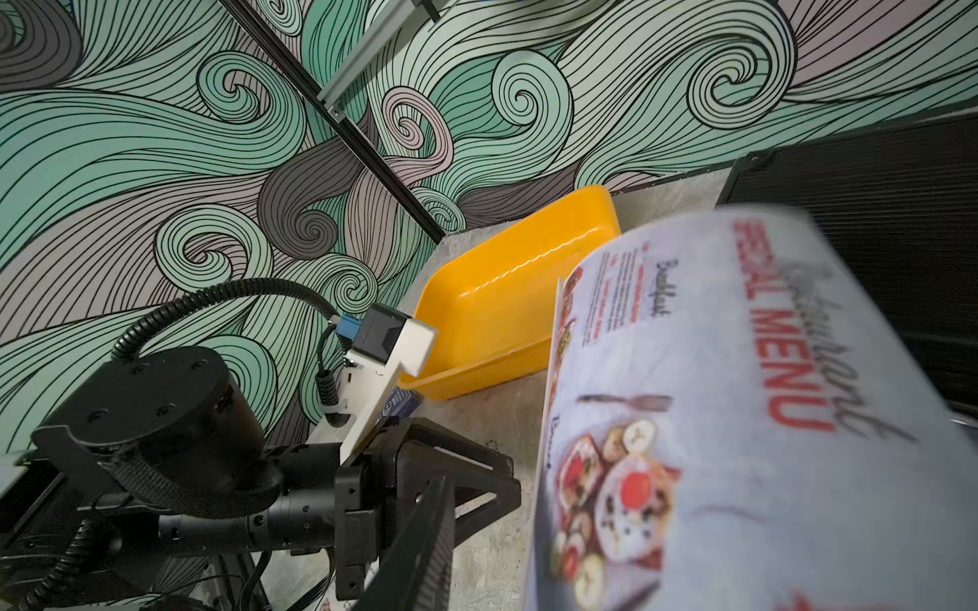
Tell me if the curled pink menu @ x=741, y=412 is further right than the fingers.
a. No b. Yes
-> b. Yes
